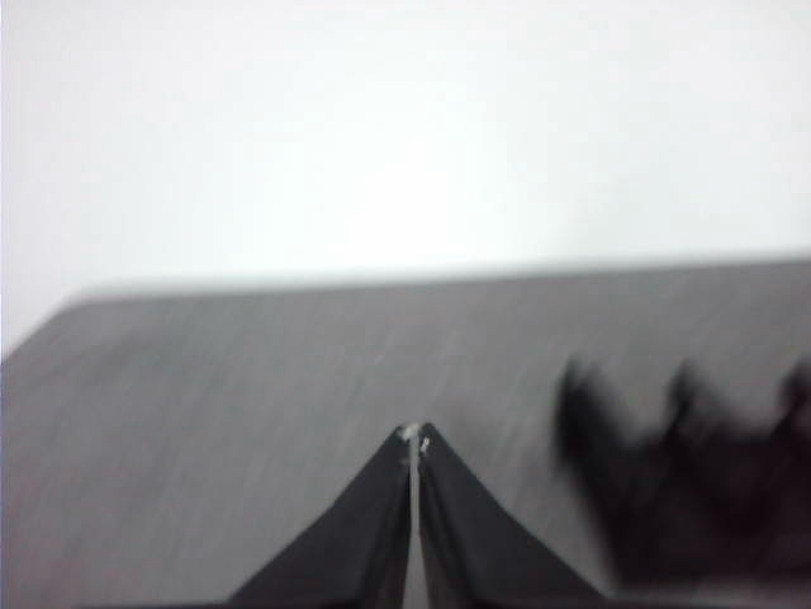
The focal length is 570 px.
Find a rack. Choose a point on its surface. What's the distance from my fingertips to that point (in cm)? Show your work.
Where the fingertips would meet: pixel (419, 443), depth: about 12.3 cm
Rack: pixel (689, 489), depth: about 36.9 cm
Ahead = object depth - fingertip depth = 36.9 - 12.3 = 24.6 cm
Right of the fingertips: about 17.4 cm
Down from the fingertips: about 8.8 cm
Straight-line distance = sqrt(ahead^2 + right^2 + down^2) = sqrt(24.6^2 + 17.4^2 + 8.8^2) = 31.4 cm
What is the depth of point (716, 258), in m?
0.768
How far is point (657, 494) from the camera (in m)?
0.272
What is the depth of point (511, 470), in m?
0.400
